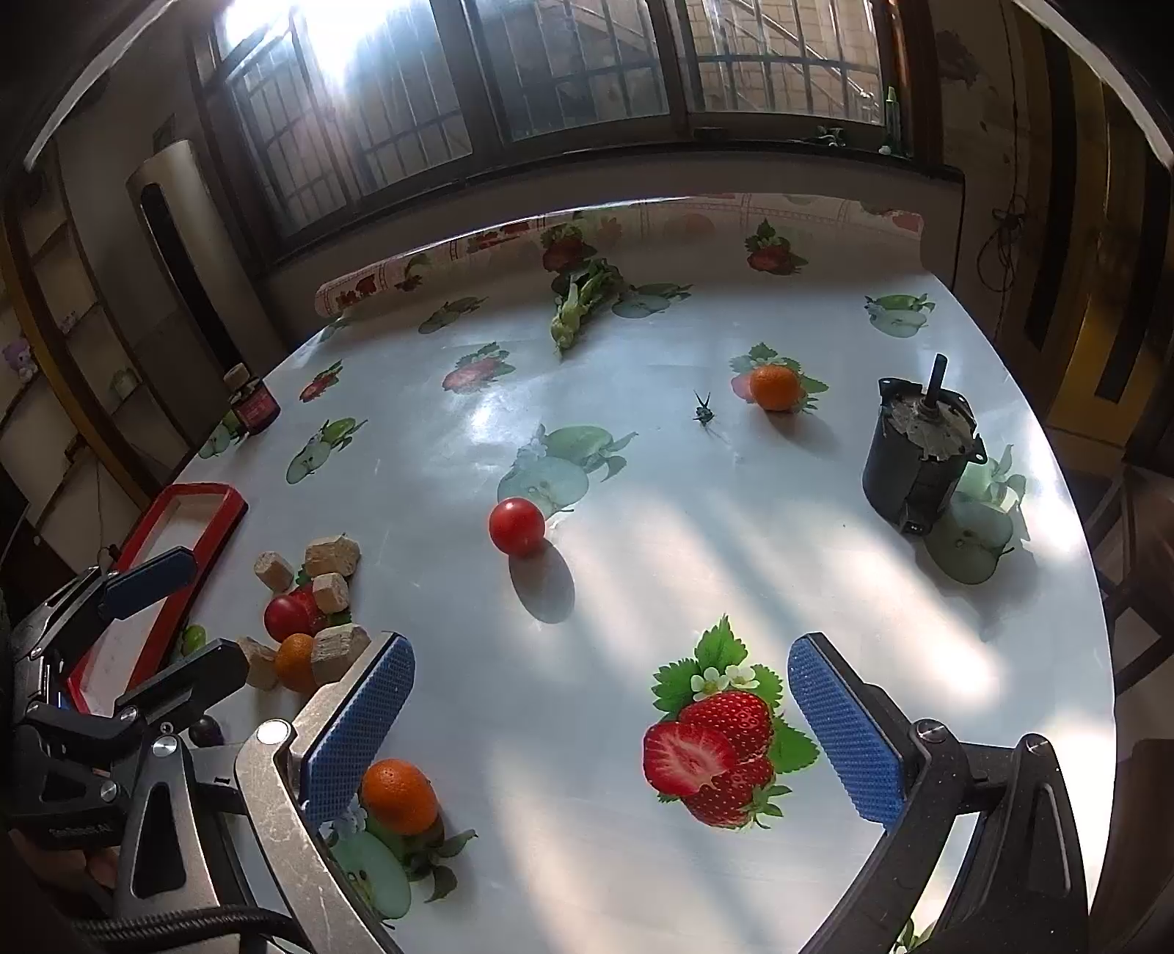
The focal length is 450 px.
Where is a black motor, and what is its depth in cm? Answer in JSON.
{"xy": [918, 456], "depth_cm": 18.1}
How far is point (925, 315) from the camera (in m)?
0.327
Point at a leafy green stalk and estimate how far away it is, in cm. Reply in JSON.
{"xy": [580, 309], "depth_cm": 41.1}
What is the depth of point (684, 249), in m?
0.489
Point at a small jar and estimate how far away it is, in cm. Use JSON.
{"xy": [254, 404], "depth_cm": 44.2}
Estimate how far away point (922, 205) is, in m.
0.755
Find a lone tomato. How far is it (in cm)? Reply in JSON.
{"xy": [516, 525], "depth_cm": 24.1}
